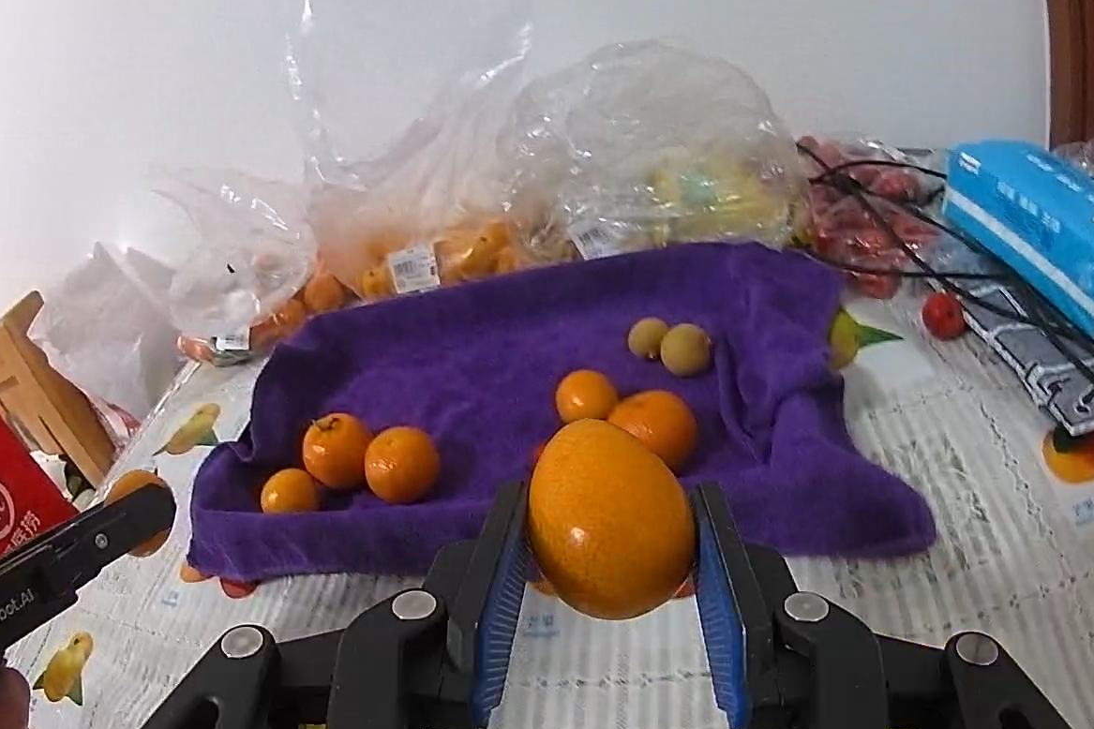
**If this image were shown on a transparent display and viewed from its front, is the small orange located at (403, 464) to the right or left of the yellow fruit located at (684, 345)?**
left

**If a robot used the yellow fruit located at (684, 345)'s position as its estimate of where the small orange located at (403, 464) is, which way would that estimate be off in the image, left or right?**
right

